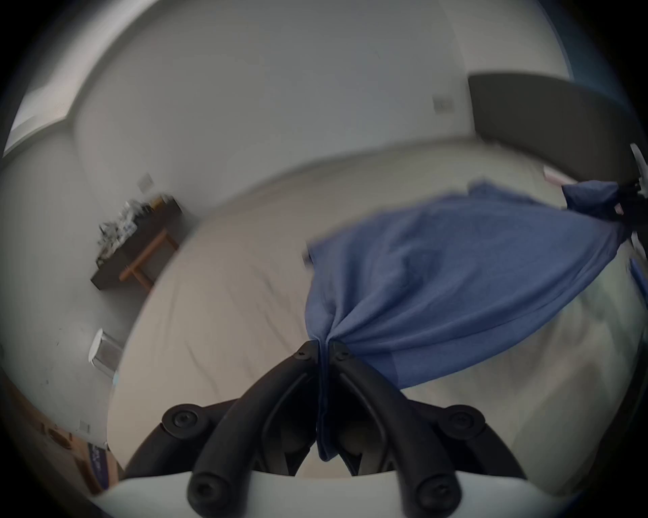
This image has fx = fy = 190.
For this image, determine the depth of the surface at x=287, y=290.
366 mm or so.
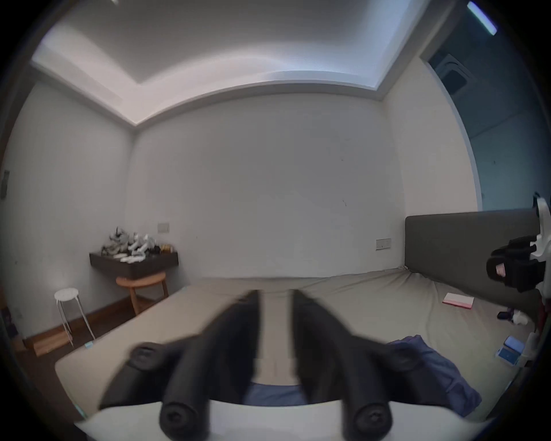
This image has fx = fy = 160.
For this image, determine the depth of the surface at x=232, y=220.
1409 mm or so.
